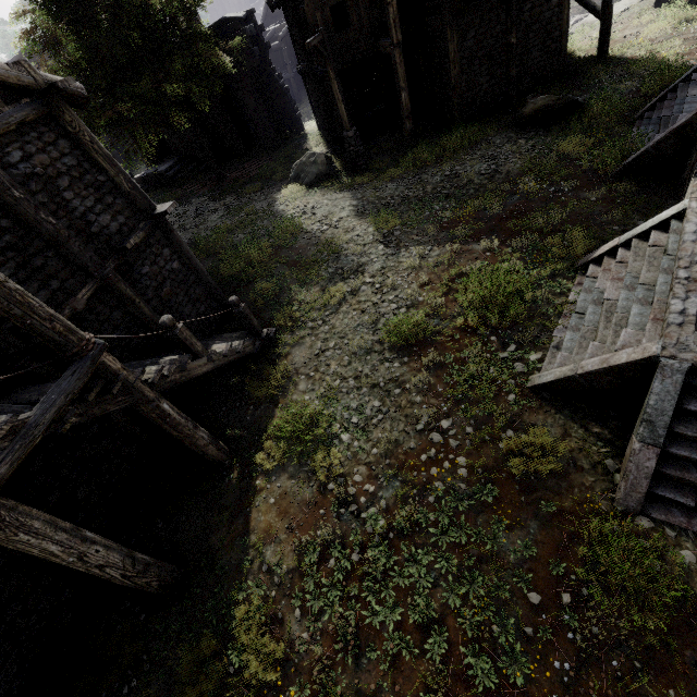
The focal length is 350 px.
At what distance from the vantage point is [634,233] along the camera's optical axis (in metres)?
7.21

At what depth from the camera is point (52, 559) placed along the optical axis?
468 centimetres

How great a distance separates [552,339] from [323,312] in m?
5.97

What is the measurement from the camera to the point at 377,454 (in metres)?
6.90

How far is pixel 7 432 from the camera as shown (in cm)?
439

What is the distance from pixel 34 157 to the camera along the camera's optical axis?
22.9ft

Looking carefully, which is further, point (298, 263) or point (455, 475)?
point (298, 263)

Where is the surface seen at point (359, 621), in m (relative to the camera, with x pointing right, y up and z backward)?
(0.17, -4.10, -5.23)

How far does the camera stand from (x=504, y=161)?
1286cm

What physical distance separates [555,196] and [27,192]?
13.1 metres

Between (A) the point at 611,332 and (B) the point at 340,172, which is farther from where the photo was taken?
(B) the point at 340,172

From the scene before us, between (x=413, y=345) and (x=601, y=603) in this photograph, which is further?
(x=413, y=345)

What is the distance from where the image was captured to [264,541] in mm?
6484

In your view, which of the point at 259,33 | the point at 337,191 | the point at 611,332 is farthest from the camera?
the point at 259,33

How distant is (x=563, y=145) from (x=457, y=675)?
1466 cm

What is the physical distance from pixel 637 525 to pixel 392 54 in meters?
17.2

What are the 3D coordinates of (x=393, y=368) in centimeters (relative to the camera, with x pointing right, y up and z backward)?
(106, -47, -817)

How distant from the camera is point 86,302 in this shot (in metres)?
7.46

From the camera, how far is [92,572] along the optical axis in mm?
5105

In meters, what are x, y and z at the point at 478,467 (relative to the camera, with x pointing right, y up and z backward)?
(2.29, -2.10, -6.12)

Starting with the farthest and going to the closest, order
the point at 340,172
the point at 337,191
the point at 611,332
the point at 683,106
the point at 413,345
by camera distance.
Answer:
the point at 340,172, the point at 337,191, the point at 683,106, the point at 413,345, the point at 611,332

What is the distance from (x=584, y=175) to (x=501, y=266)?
5371 mm

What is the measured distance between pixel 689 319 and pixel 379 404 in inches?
206
